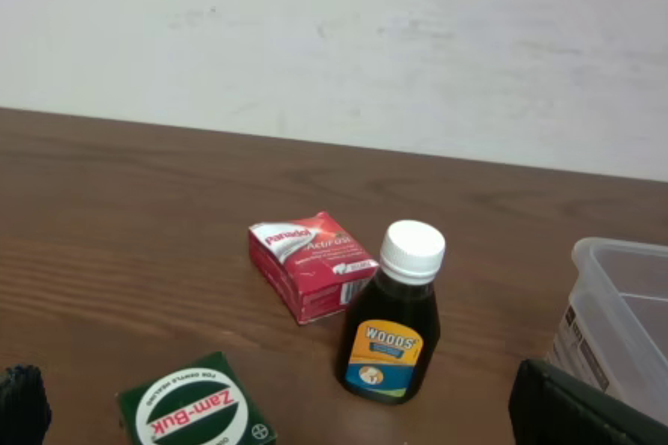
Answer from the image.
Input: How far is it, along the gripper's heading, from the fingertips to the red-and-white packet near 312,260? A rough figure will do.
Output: 23 cm or so.
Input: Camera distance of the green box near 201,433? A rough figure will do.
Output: Estimated at 24 cm.
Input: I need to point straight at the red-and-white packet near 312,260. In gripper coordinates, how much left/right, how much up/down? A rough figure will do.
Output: Go 3 cm to the right and 11 cm down.
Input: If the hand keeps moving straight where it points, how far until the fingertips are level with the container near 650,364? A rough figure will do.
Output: Approx. 8 cm.
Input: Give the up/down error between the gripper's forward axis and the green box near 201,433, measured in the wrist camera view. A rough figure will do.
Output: Just 13 cm down.
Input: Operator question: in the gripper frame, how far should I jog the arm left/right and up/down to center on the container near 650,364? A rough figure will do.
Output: To line the gripper up with the container near 650,364 in its own frame, it should move 16 cm to the right and 7 cm down.
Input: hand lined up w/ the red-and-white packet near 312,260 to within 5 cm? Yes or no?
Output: No
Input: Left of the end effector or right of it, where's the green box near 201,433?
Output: left
